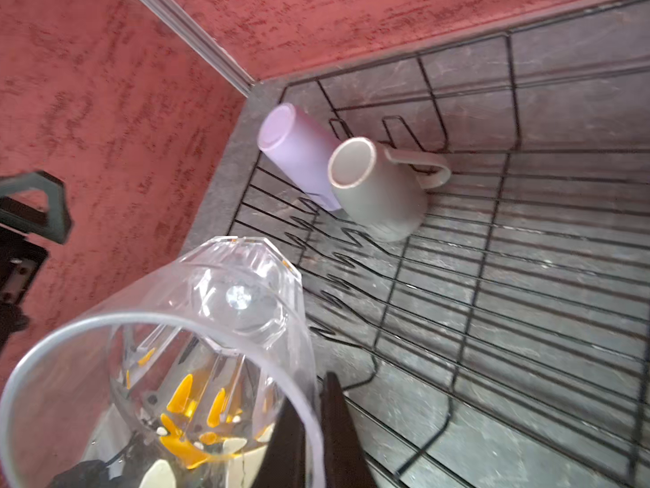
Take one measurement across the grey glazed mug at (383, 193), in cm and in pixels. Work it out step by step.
Real size: about 9.4 cm
Opposite edges: (373, 238), (394, 149)
Apparent size = sqrt((394 - 373)^2 + (238 - 149)^2) = 91 px
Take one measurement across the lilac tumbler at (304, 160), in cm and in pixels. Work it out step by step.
Real size: about 6.8 cm
Opposite edges: (289, 178), (329, 133)
Apparent size = sqrt((329 - 289)^2 + (178 - 133)^2) = 60 px
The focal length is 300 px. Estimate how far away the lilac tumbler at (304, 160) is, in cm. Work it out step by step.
Distance from the camera = focal length * real size / apparent size = 300 * 6.8 / 60 = 34.0 cm
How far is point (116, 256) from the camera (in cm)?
66.9
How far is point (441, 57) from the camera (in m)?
0.43
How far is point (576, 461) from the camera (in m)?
0.22
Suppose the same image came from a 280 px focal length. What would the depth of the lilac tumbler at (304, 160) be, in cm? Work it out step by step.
Distance from the camera = focal length * real size / apparent size = 280 * 6.8 / 60 = 31.7 cm
